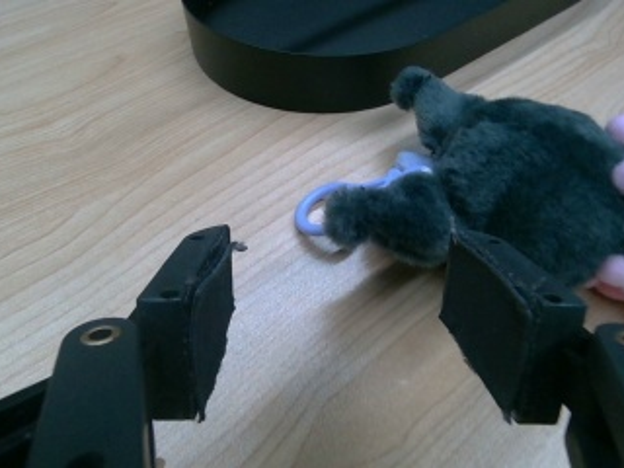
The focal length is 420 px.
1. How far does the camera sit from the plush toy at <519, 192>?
12.2 centimetres
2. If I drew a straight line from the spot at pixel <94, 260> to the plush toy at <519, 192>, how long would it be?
14.9 centimetres
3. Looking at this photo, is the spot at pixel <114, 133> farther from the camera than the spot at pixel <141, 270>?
yes
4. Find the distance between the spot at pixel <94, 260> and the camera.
16.0 centimetres
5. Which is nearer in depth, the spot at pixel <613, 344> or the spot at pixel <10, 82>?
the spot at pixel <613, 344>
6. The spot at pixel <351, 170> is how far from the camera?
18.8 centimetres
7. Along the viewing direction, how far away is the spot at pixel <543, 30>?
25.6 centimetres
